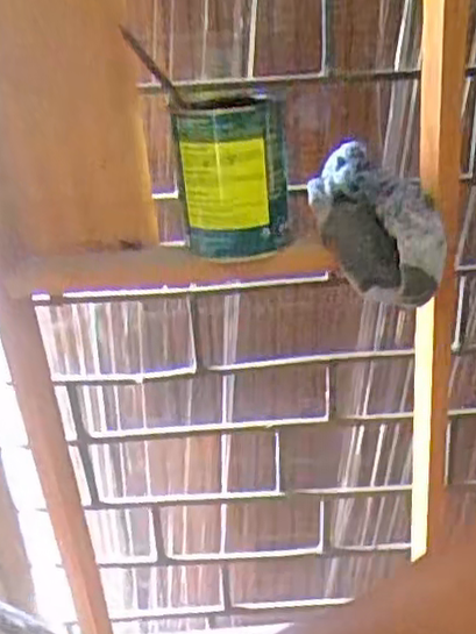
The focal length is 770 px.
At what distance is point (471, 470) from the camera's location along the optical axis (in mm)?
993

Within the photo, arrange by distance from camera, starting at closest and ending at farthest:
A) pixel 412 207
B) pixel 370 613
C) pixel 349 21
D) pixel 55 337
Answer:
pixel 370 613
pixel 412 207
pixel 349 21
pixel 55 337

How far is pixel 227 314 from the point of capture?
1.109 meters

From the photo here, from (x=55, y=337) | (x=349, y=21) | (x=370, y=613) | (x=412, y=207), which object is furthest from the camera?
(x=55, y=337)

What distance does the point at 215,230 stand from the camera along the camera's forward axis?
0.725 meters

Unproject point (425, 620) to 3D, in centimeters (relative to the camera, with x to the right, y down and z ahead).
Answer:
(10.6, 17.1, 41.6)

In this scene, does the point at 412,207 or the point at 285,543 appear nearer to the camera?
the point at 412,207

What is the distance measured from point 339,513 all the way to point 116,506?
0.977 ft

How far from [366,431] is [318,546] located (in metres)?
0.200

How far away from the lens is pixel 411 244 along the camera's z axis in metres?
0.689

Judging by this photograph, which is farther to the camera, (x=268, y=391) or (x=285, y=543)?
(x=268, y=391)

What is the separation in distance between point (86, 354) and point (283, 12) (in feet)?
1.725

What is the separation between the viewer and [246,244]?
74.0 centimetres

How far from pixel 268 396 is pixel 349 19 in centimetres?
53.6

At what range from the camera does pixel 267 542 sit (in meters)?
1.029

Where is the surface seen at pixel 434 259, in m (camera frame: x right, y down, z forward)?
(0.176, -0.050, 0.695)

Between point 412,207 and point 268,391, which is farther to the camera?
point 268,391

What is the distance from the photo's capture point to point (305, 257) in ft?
2.501

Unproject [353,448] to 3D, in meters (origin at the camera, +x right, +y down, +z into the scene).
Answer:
(0.146, 0.167, 0.963)

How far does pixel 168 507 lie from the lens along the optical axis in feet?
3.273

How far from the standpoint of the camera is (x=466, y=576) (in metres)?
0.417

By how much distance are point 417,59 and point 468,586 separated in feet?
2.600

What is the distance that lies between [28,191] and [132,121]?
135mm
